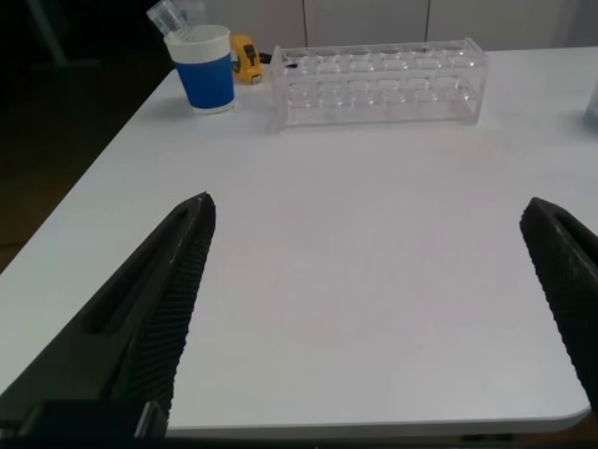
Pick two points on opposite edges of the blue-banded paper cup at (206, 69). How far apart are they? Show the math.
True size ≈ 10.6 cm
Opposite edges: (194, 28), (219, 112)
Size in pixels = √((219 − 194)² + (112 − 28)²) = 88 px
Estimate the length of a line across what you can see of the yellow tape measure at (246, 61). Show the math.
True size ≈ 6.5 cm
Opposite edges: (245, 35), (248, 82)
Size in pixels = √((248 − 245)² + (82 − 35)²) = 47 px
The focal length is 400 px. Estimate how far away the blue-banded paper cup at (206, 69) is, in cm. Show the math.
Distance from the camera = focal length × true size / size in pixels = 400 × 10.6 / 88 = 48.2 cm
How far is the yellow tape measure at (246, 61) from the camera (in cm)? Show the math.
Distance from the camera = focal length × true size / size in pixels = 400 × 6.5 / 47 = 55.3 cm
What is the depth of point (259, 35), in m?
1.26
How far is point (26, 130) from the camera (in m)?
2.21
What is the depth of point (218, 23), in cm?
117.9
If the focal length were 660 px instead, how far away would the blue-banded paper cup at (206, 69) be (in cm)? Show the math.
Distance from the camera = focal length × true size / size in pixels = 660 × 10.6 / 88 = 79.5 cm
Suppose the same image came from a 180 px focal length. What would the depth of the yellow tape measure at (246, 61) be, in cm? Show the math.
Distance from the camera = focal length × true size / size in pixels = 180 × 6.5 / 47 = 24.9 cm
